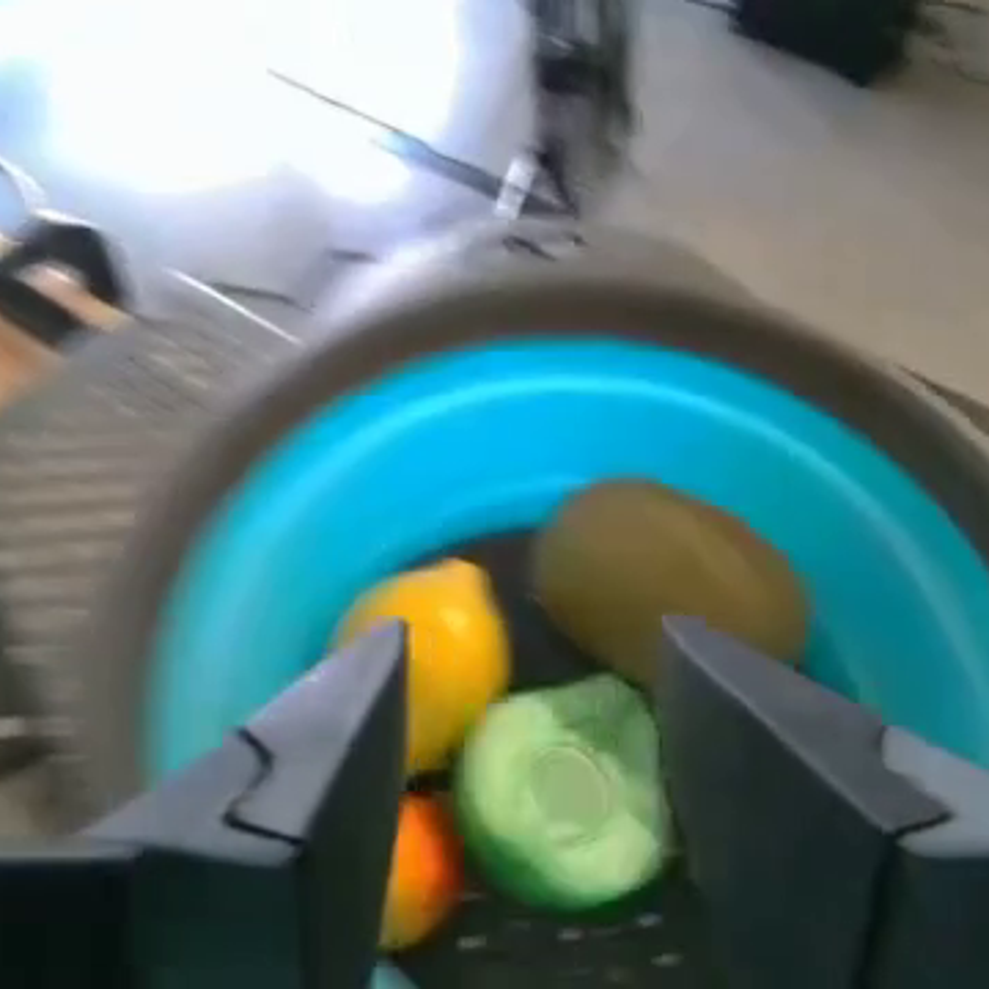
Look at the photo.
If the yellow lemon rolls and bumps the brown kiwi, does the brown kiwi get pushed left or right as the camera sees it?
Answer: right
If the picture were rotated 90 degrees to the left, would the yellow lemon sit below or above the brown kiwi?
Answer: below
